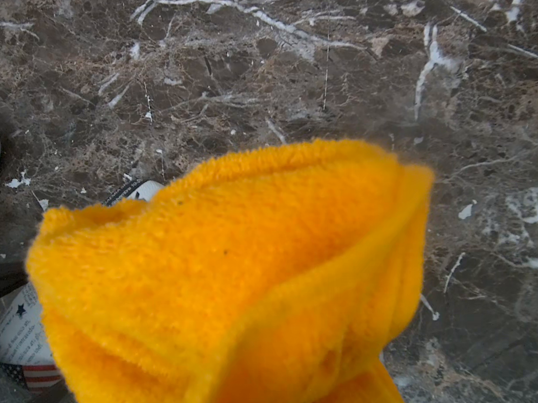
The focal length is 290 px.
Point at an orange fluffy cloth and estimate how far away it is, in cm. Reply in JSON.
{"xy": [228, 298], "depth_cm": 6.6}
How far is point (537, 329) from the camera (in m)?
0.178
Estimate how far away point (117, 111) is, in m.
0.244
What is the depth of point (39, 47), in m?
0.268
